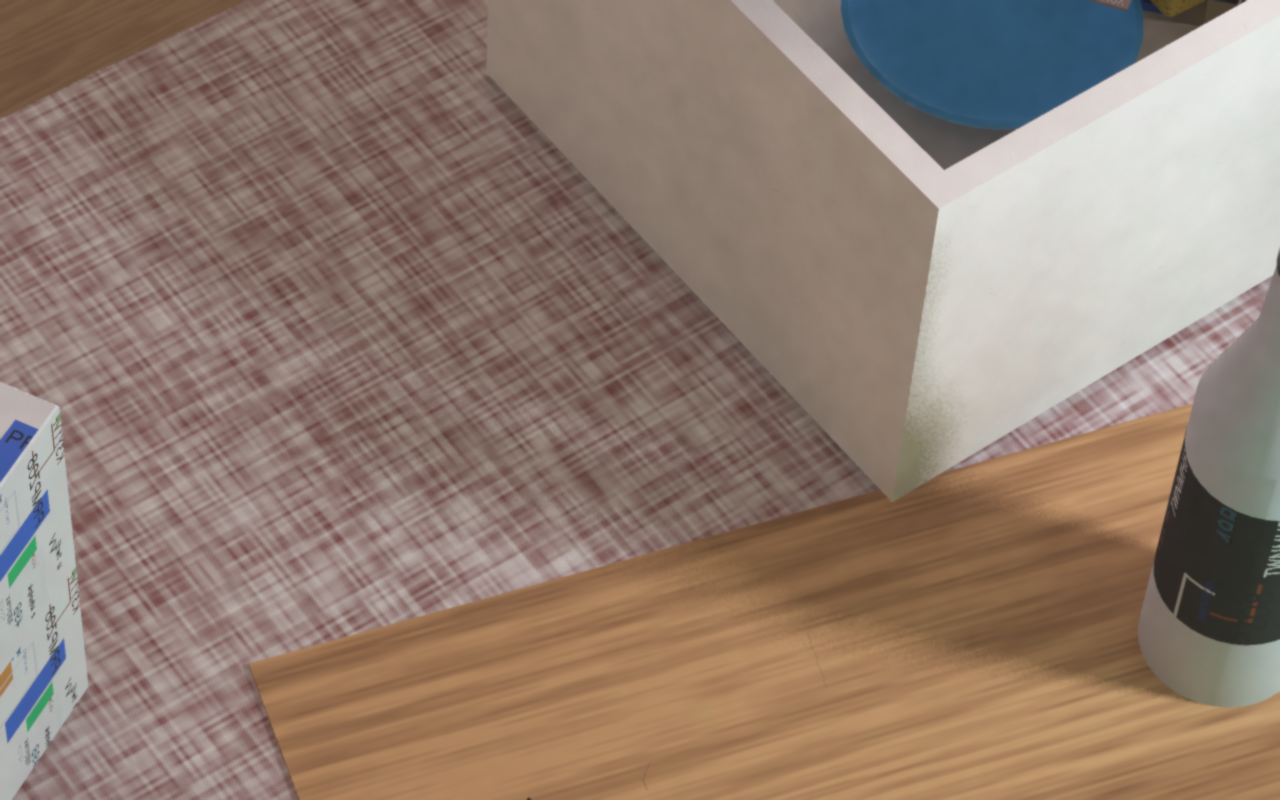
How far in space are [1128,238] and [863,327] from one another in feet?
0.346

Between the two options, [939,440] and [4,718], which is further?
[939,440]

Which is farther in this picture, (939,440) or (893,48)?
(893,48)

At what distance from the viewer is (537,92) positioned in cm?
165.7

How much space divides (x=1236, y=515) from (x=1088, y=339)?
0.536 ft

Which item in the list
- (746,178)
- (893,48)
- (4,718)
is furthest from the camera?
(893,48)

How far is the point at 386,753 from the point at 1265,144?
396 mm

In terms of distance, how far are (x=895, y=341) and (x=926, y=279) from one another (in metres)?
0.047

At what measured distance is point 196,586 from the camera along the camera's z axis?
5.026 ft

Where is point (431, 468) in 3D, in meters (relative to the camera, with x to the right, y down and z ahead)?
(-0.078, 0.026, 1.569)

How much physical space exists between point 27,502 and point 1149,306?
17.85 inches

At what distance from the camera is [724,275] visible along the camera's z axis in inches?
62.80

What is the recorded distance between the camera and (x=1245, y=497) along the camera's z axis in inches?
55.97

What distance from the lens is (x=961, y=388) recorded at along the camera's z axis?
1.539 m

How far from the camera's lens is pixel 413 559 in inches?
60.77

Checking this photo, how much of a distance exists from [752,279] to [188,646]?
25.2 cm

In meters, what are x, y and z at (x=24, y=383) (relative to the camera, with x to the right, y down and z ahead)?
(-0.232, -0.006, 1.585)

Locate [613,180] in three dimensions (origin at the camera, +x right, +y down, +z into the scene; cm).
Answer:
(-1.0, -8.5, 163.7)

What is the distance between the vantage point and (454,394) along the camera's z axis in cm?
159.1

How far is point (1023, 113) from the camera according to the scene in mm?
1676

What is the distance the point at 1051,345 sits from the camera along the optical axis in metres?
1.561

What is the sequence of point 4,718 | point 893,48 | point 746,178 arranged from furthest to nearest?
point 893,48
point 746,178
point 4,718
